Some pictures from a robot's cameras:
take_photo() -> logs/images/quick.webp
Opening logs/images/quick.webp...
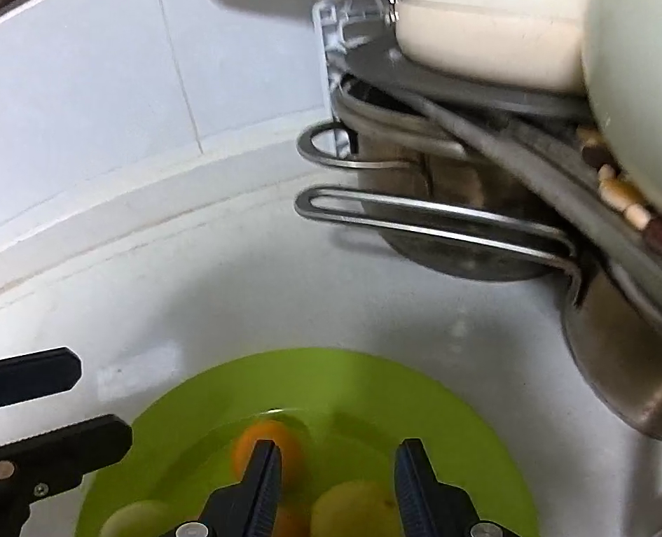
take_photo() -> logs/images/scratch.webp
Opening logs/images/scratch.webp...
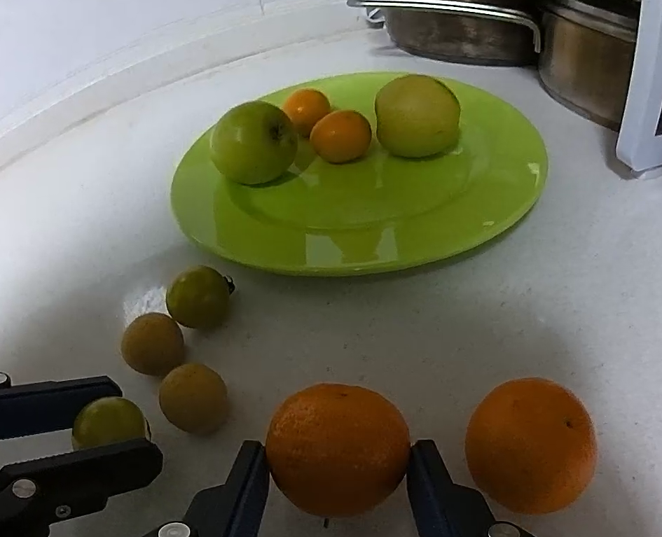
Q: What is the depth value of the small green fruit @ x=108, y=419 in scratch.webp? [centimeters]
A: About 12.2 centimeters.
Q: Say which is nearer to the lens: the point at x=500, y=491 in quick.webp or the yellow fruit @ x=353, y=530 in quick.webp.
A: It's the yellow fruit @ x=353, y=530 in quick.webp.
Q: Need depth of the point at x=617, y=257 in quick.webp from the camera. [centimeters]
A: About 12.4 centimeters from the camera.
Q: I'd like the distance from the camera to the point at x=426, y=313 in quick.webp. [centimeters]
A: About 27.0 centimeters.
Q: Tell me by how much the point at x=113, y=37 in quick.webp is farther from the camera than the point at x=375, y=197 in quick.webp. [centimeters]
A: Estimated 4.4 centimeters.
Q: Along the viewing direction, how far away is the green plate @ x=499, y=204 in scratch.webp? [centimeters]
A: It's roughly 19.2 centimeters from the lens.
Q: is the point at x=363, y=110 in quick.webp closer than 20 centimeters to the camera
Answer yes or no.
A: no
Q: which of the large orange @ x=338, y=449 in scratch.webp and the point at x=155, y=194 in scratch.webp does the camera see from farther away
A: I think the point at x=155, y=194 in scratch.webp.
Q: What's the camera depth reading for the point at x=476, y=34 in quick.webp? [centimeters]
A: Looks like 19.2 centimeters.
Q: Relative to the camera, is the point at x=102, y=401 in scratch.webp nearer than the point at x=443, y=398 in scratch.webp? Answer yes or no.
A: yes
